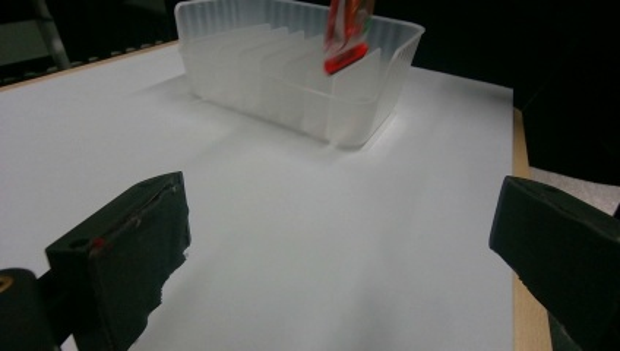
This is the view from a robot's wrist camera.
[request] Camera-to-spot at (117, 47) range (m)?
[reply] 2.196 m
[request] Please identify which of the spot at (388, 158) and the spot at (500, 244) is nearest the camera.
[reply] the spot at (500, 244)
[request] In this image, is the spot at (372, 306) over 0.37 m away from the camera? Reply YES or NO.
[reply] NO
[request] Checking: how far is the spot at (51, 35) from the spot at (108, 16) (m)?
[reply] 0.805 m
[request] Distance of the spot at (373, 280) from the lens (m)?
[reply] 0.188 m
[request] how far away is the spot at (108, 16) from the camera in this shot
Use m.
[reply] 2.076 m
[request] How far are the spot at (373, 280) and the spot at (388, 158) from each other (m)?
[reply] 0.135 m
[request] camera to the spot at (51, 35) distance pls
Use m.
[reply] 1.412 m
